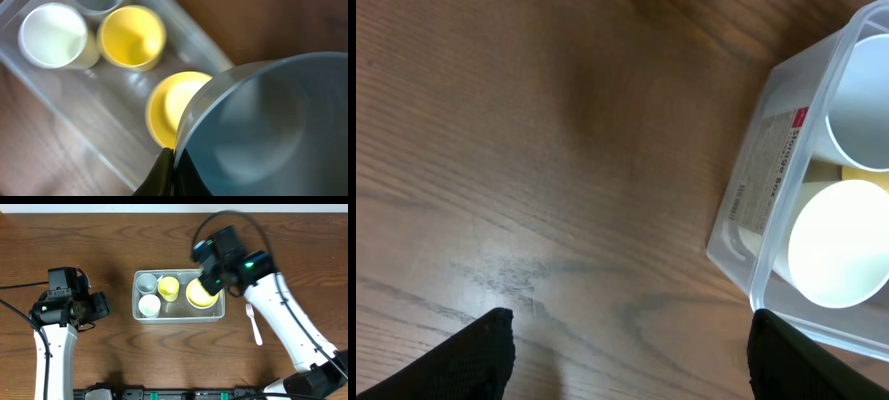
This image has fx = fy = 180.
* **distance to pixel (135, 160) minus distance to the grey round bowl at pixel (261, 125):** 7.2 inches
* **which farther pixel (133, 147) or pixel (152, 176):** pixel (133, 147)
* **3D dist the yellow round bowl at pixel (168, 106) to the grey round bowl at pixel (261, 125):** 7.6 inches
* **depth reading for the yellow round bowl at pixel (168, 106):** 12.0 inches
* **depth to pixel (67, 128):** 11.9 inches
* **measured depth of pixel (40, 139):** 11.9 inches
